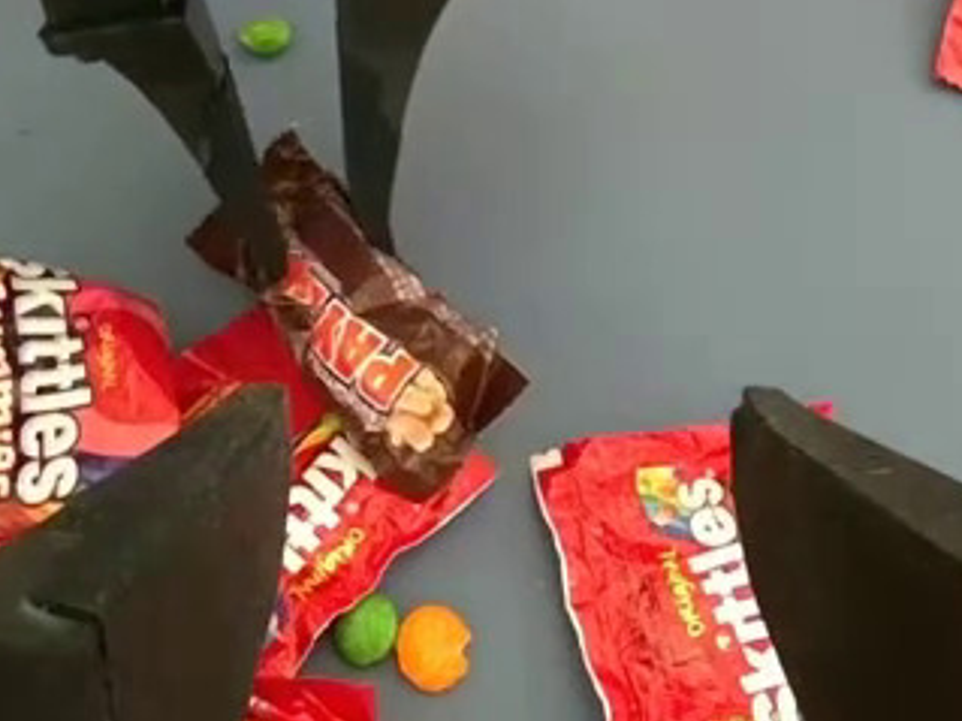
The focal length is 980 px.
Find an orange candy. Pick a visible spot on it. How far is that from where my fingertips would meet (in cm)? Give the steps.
Where the fingertips would meet: pixel (522, 422), depth ~ 10.9 cm
Orange candy: pixel (432, 641), depth ~ 20.1 cm
Ahead = object depth - fingertip depth = 20.1 - 10.9 = 9.2 cm
Right of the fingertips ~ -1.0 cm
Down from the fingertips ~ 6.1 cm
Total distance = sqrt(ahead**2 + right**2 + down**2) = sqrt(9.2**2 + (-1.0)**2 + 6.1**2) = 11.1 cm
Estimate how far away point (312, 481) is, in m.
0.213
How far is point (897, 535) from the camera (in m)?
0.075
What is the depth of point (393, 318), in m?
0.219
